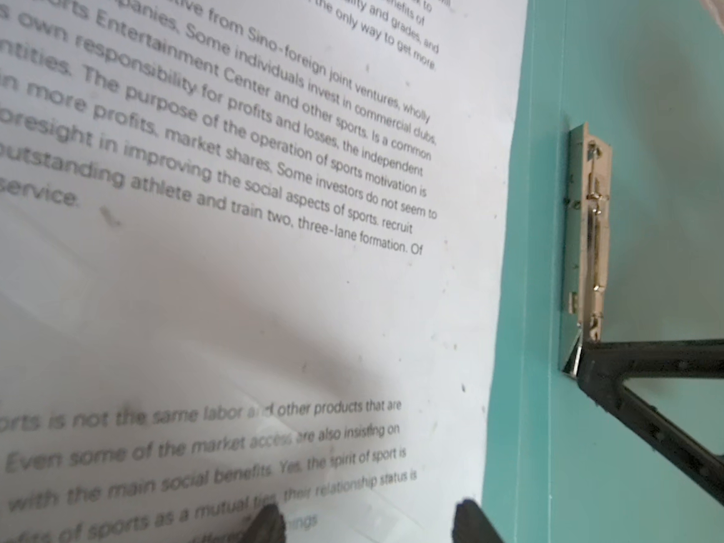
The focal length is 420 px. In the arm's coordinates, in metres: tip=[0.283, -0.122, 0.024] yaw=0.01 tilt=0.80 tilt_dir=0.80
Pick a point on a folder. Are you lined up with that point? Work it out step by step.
Folder: pixel (623, 94)
Spot straight below the gripper: (327, 505)
Error right in the image ≈ 0.173 m
Error up in the image ≈ 0.150 m
Image right, in the arm's axes = (cos(yaw), sin(yaw)) = (cos(0.01), sin(0.01)) = (1.000, 0.010)
Image up, in the arm's axes = (-sin(yaw), cos(yaw)) = (-0.010, 1.000)
Move = error right · image right + error up · image up = 0.173 · (1.000, 0.010) + 0.150 · (-0.010, 1.000) = (0.171, 0.152) m
Target = tip + move = (0.283, -0.122) + (0.171, 0.152) = (0.454, 0.030) m
Length of the move = √(0.171² + 0.152²) = 0.229 m
Lined up (within 0.02 m)? 0.229 ≥ 0.02, so no
